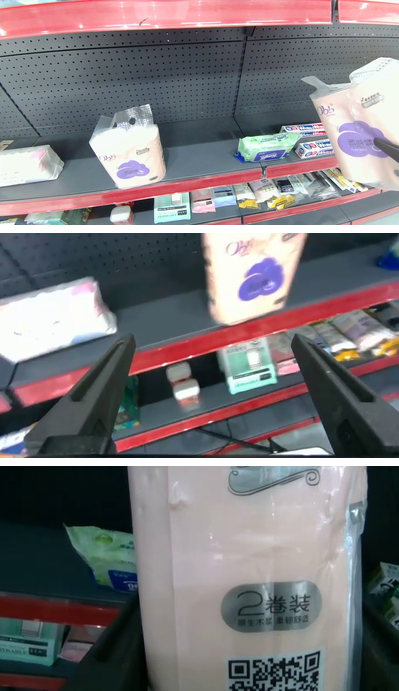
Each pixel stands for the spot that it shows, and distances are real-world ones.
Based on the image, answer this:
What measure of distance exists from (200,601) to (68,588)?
412 mm

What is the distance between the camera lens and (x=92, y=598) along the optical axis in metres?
0.423

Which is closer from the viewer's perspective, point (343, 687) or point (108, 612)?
point (343, 687)

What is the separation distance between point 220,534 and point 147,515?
0.022 metres

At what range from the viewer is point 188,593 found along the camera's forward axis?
7.6 centimetres

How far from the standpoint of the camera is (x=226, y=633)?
0.075 metres

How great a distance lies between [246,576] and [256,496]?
20mm

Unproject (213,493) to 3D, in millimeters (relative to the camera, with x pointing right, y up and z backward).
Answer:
(3, 21, -70)

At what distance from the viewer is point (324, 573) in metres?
0.074

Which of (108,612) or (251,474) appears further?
(108,612)

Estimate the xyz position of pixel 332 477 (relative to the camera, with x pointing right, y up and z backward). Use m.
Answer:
(0.035, 0.027, -0.071)

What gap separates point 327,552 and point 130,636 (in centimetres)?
6.6

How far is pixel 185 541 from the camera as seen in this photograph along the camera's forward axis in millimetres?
74

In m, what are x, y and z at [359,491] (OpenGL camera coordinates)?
(0.046, 0.025, -0.076)

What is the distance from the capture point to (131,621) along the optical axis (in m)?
0.096

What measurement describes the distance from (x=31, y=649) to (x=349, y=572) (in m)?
0.834

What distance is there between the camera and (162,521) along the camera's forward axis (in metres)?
0.075

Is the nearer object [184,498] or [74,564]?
[184,498]

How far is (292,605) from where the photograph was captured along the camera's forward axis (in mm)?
73

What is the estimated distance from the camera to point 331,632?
77 millimetres

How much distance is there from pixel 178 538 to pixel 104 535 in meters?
0.312
